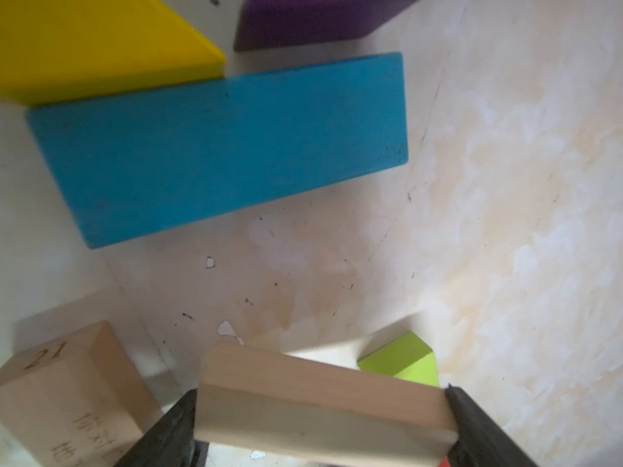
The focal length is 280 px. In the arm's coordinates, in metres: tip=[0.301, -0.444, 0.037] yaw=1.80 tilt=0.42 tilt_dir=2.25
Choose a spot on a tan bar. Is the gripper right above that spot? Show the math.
Tan bar: at (320, 423)
Spot straight below the gripper: (320, 405)
Gap right in the image: about -0.006 m
Gap up in the image: about 0.013 m, after correcting for the viewing angle (in raw pixels, the point is below the landing spot)
Image right, in the arm's axes = (cos(yaw), sin(yaw)) = (cos(1.80), sin(1.80)) = (-0.227, 0.974)
Image up, in the arm's axes = (-sin(yaw), cos(yaw)) = (-0.974, -0.227)
Move = gap right * image right + gap up * image up = -0.006 * (-0.227, 0.974) + 0.013 * (-0.974, -0.227) = (-0.011, -0.009) m
Goal = tip + move = (0.301, -0.444) + (-0.011, -0.009) = (0.290, -0.453) m
Distance to move = sqrt((-0.011)^2 + (-0.009)^2) = 0.014 m
Lined up (within 0.02 m)? 0.014 < 0.02, so yes
